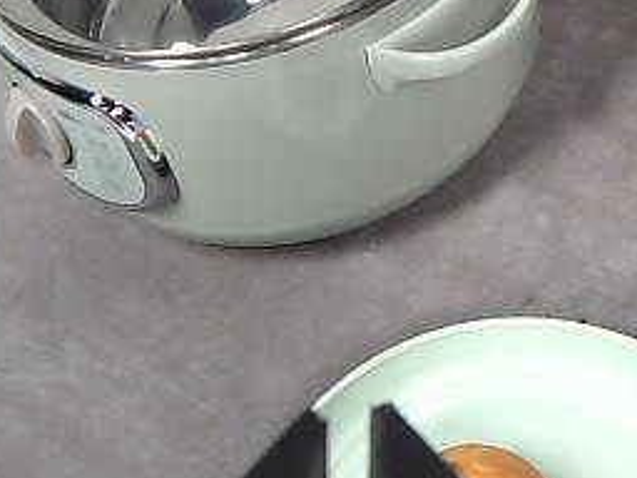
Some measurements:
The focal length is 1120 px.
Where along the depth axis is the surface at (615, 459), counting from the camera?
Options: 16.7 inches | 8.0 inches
16.7 inches
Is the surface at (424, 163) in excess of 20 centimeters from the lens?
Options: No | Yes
Yes
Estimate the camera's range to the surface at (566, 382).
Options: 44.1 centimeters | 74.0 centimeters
44.1 centimeters
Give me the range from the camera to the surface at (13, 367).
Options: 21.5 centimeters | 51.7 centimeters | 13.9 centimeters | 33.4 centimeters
51.7 centimeters
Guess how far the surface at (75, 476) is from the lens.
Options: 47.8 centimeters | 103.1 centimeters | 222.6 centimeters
47.8 centimeters
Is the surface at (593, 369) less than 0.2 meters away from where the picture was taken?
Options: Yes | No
No
